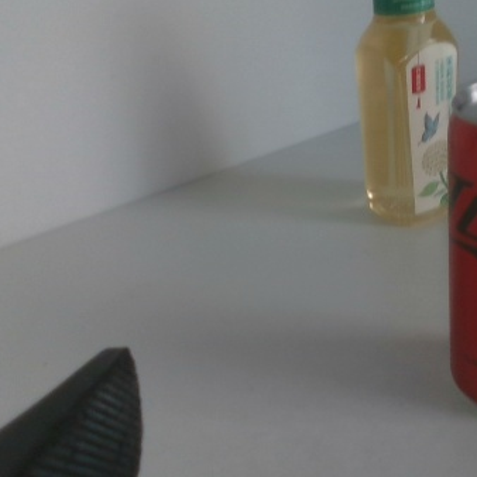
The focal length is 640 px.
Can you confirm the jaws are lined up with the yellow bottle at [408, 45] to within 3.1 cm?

no

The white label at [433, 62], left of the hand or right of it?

The lateral correction needed for the white label at [433, 62] is to the right.

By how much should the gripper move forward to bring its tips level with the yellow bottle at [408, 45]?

In the gripper's forward direction, the gap from the tips to the yellow bottle at [408, 45] measures 0.337 m.

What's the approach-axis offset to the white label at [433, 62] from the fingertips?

The fingertips would draw even with the white label at [433, 62] after a forward move of 0.342 m.

